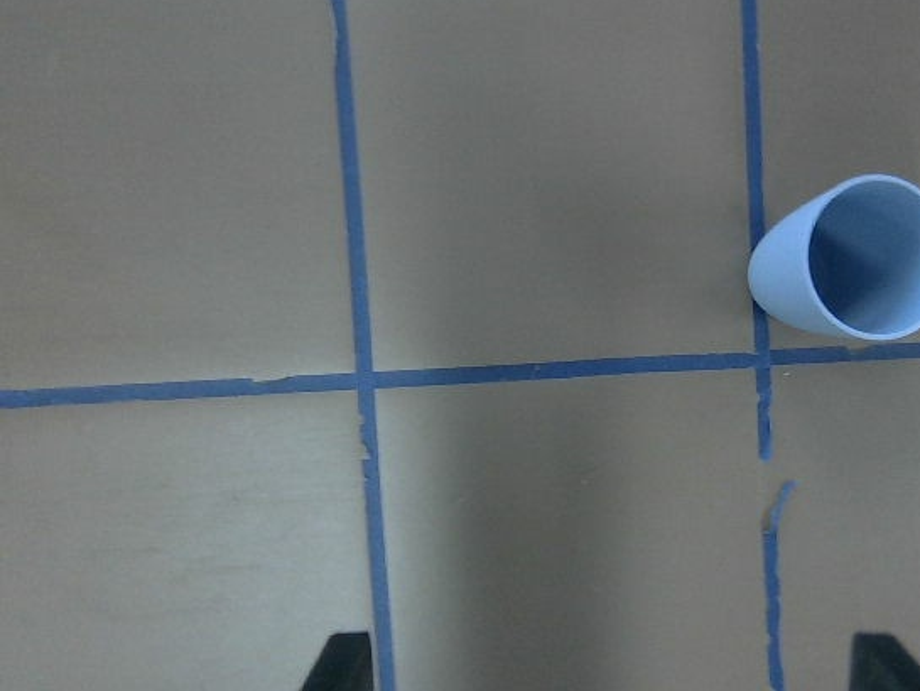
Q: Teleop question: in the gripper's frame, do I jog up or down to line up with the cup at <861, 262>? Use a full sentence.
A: In the tool frame, pointing straight at the cup at <861, 262> requires the gripper to move up.
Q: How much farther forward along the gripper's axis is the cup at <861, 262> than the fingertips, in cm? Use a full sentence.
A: The fingertips would come level with the cup at <861, 262> after a forward move of 31.1 cm.
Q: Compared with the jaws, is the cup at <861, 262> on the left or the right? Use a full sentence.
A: In the photo, the cup at <861, 262> is found to the right of the gripper.
